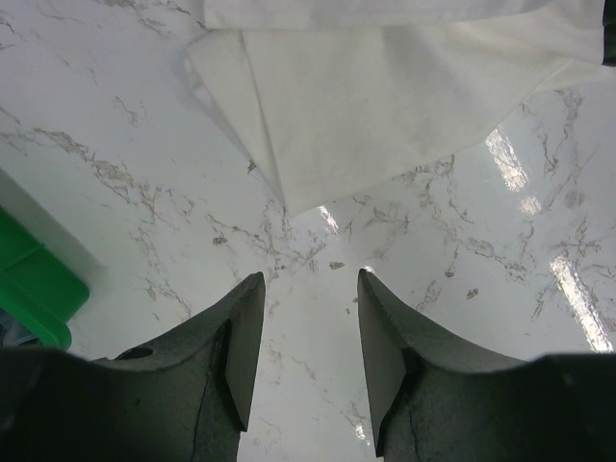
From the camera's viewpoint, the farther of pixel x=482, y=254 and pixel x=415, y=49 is pixel x=482, y=254.
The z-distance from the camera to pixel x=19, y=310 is 8.7 inches.
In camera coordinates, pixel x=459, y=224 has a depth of 10.2 inches.
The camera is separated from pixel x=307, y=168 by 9.6 inches.
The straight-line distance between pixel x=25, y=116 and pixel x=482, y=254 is 12.6 inches.
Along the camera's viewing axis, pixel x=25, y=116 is 9.4 inches out.
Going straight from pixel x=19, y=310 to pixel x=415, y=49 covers 10.9 inches.
